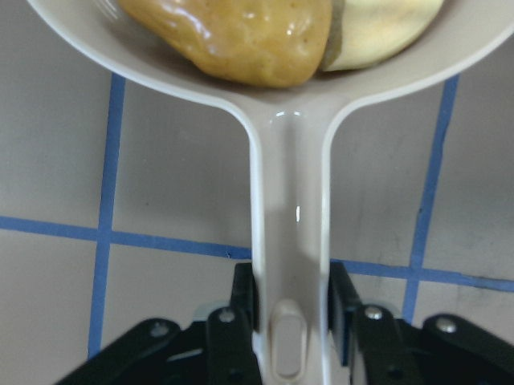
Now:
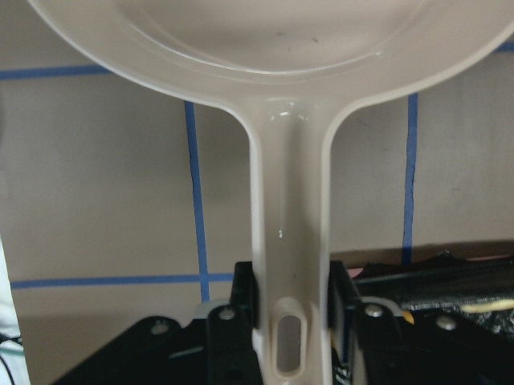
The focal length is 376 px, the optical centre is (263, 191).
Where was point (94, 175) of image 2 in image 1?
out of view
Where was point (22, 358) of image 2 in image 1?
out of view
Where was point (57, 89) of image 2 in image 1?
out of view
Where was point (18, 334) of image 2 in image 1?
out of view
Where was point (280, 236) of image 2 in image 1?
moved
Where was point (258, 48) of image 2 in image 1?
out of view
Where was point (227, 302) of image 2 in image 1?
on the gripper
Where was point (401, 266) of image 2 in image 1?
out of view
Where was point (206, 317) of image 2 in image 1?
on the gripper
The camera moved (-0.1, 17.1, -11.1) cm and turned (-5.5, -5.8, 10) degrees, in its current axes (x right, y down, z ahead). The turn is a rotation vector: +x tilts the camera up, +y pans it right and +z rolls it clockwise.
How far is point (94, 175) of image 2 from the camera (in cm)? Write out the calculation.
In image 1: out of view, so can't triangulate
Depth by eye ≈ 43.3 cm
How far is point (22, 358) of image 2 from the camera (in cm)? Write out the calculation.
In image 1: out of view, so can't triangulate
Depth by eye ≈ 49.2 cm
